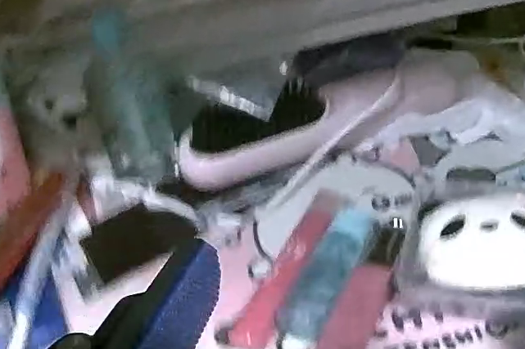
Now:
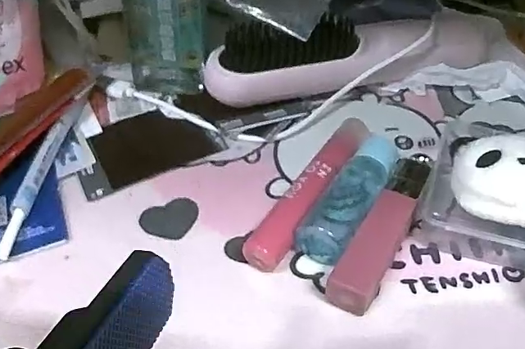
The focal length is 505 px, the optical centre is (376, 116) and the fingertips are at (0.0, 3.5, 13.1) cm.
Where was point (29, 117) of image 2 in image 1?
[21, 223]
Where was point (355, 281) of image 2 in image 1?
out of view
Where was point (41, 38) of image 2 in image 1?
[21, 142]
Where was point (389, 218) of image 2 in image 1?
[367, 290]
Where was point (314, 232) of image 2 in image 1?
[295, 313]
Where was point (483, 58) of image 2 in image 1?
[456, 98]
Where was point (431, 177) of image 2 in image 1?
[404, 244]
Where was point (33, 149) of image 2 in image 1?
[29, 254]
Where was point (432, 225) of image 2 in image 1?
[409, 293]
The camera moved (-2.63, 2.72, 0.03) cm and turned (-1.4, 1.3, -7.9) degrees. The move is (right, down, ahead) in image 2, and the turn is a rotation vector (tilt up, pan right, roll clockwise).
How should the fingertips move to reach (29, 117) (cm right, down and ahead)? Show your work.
Match in image 1: (21, 223)
Lens distortion: too large to triangulate
Depth by eye: about 23.6 cm
Right of the camera: about -19.6 cm
Down from the camera: about 0.1 cm
From the fingertips = (right, down, depth) - fingertips = (-19.6, 0.1, 23.6) - (0.0, 3.5, 13.1) = (-19.6, -3.4, 10.5) cm
Is that point where the fingertips would close? no
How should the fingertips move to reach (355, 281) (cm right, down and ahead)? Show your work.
Match in image 1: out of view, so can't triangulate
Depth by eye: about 19.1 cm
Right of the camera: about -0.8 cm
Down from the camera: about 6.5 cm
From the fingertips = (right, down, depth) - fingertips = (-0.8, 6.5, 19.1) - (0.0, 3.5, 13.1) = (-0.8, 3.0, 6.0) cm
Is that point where the fingertips would close? no
